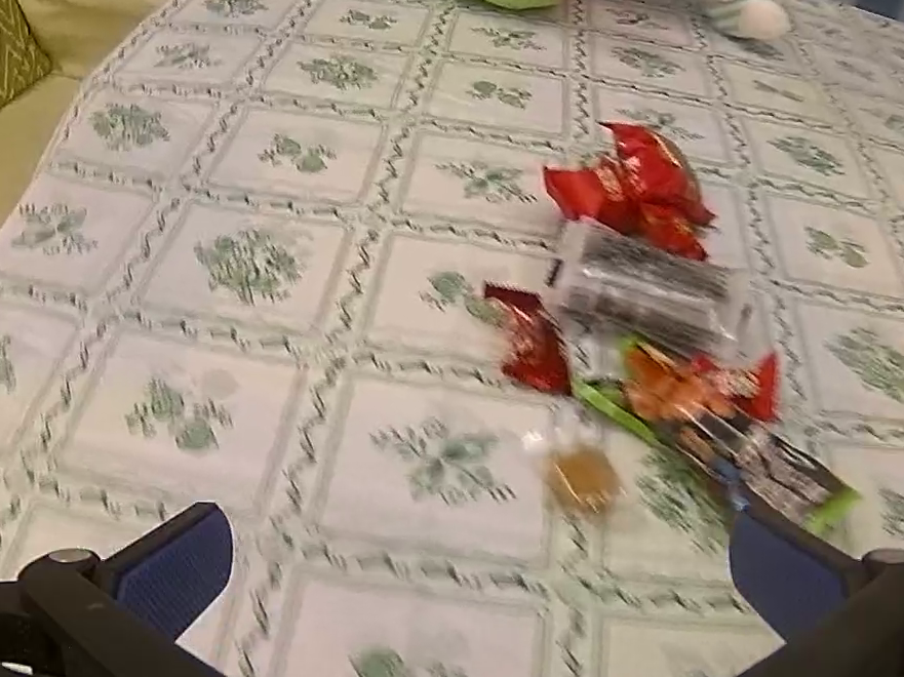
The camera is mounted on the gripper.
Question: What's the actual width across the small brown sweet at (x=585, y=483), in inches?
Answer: Approx. 1.0 in.

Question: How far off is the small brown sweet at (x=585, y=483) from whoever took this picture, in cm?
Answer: Approx. 27.5 cm.

